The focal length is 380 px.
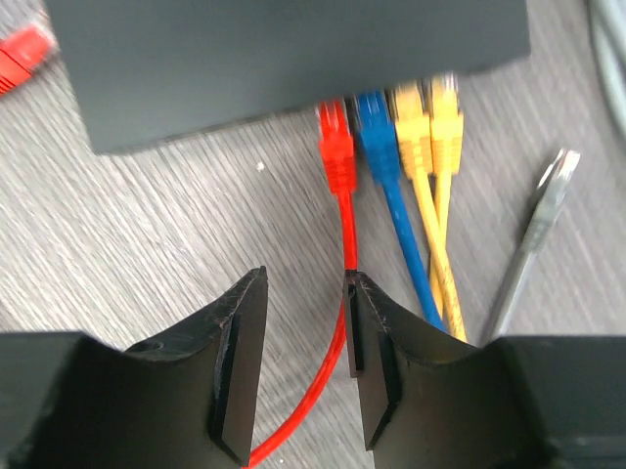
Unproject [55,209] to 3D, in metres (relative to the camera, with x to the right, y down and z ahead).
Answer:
(-0.110, -0.010, 0.161)

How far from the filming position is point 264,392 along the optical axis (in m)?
0.18

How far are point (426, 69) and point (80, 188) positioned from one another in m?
0.14

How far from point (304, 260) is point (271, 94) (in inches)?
2.81

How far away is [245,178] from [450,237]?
0.09m

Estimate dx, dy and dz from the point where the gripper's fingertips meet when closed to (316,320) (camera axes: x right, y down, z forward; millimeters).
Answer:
(4, 22, 26)

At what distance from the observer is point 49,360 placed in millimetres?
33

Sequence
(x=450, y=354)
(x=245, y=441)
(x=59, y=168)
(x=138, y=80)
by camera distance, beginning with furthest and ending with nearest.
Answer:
(x=59, y=168) > (x=138, y=80) > (x=245, y=441) > (x=450, y=354)

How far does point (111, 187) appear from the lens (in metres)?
0.16

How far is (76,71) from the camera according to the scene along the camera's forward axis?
12.9 cm

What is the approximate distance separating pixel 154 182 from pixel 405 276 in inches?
4.59

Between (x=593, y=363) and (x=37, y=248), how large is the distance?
19.5 cm

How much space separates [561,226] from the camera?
17.1cm

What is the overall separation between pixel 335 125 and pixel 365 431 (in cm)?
10.3

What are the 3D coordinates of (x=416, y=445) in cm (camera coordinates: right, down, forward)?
(1.7, 3.5, 6.3)

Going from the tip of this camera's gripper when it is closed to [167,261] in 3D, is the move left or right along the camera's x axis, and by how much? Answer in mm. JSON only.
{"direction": "left", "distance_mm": 61}

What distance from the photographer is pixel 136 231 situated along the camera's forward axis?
0.16 metres

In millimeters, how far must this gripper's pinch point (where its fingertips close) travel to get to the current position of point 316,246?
23

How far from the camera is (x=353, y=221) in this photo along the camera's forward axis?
159mm

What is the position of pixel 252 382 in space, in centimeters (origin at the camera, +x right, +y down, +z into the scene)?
(-1.8, 4.4, 11.4)

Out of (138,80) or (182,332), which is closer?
(182,332)

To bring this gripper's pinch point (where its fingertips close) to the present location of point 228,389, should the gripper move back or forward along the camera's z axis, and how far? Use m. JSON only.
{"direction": "back", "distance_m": 0.068}

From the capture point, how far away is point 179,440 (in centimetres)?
6.1

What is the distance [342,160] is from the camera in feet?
0.48

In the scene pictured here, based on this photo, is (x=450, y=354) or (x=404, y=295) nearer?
(x=450, y=354)

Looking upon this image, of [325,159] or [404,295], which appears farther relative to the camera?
[404,295]

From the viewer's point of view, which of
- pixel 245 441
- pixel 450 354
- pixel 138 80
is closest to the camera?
pixel 450 354
